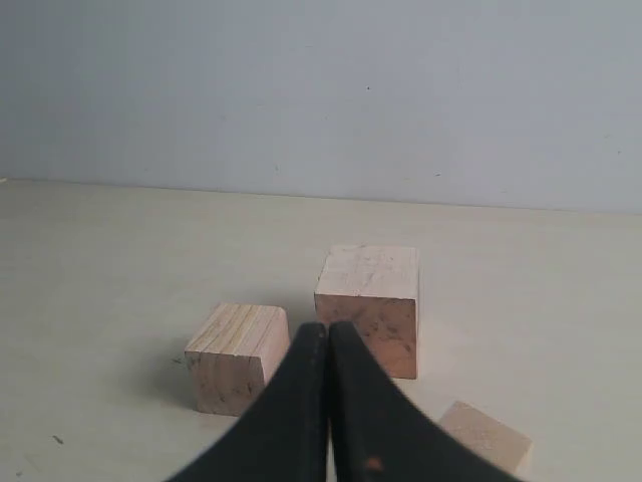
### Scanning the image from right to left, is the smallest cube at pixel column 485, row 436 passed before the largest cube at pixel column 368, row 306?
yes

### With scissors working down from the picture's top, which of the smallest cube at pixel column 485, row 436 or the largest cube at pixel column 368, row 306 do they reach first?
the largest cube

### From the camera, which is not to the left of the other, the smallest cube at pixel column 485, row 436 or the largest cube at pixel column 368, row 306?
the smallest cube

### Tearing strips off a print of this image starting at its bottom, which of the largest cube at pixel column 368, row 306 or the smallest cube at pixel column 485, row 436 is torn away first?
the smallest cube

